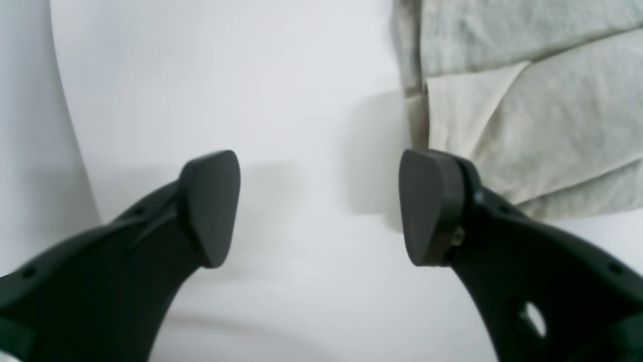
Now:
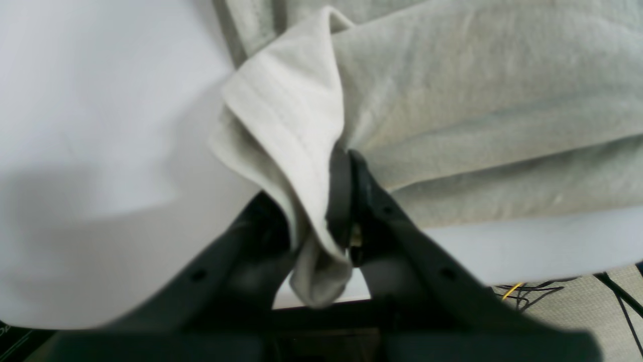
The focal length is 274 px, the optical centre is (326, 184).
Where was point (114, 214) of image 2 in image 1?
[309, 340]
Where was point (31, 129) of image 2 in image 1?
[263, 282]
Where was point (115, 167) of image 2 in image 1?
[317, 313]
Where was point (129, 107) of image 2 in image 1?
[335, 282]
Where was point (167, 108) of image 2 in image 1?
[361, 287]
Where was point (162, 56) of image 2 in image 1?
[363, 260]
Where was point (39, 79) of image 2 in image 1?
[276, 257]
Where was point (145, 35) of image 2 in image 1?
[354, 248]
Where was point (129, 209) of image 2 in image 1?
[321, 339]
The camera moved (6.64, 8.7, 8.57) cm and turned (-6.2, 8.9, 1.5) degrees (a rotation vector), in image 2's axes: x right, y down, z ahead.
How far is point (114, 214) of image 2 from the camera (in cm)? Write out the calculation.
In image 1: (309, 340)
Lens distortion: small
With the camera's turn undone = (309, 340) rotated by (6.2, -8.9, -1.5) degrees = (271, 306)
Shift in x = 271 - 114 = 157 px
Pixels from centre = 271 - 326 = -55 px
Depth = (focal length * move right - pixels from centre * move ahead) / shift = (274 * 6.64 - (-55) * 8.57) / 157 = (1819.36 - (-471.35)) / 157 = 2290.71 / 157 = 14.6 cm
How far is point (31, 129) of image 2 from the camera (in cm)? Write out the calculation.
In image 1: (263, 282)
Lens distortion: too large to triangulate
Depth ≈ 13.7 cm
